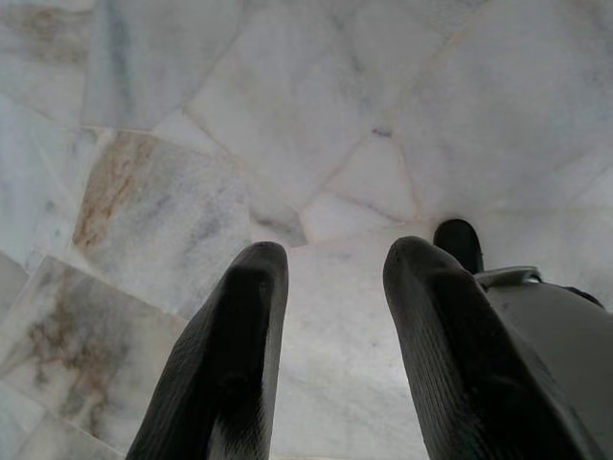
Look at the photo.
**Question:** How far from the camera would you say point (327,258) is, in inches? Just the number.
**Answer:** 27.0

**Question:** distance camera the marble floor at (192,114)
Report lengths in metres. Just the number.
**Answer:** 0.752

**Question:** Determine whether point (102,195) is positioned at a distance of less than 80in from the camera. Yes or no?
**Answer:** Yes.

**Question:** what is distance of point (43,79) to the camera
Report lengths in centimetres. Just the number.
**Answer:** 87.1

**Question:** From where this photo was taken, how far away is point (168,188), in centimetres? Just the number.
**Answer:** 77.0

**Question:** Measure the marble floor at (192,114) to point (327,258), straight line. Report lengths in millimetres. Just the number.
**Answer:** 379

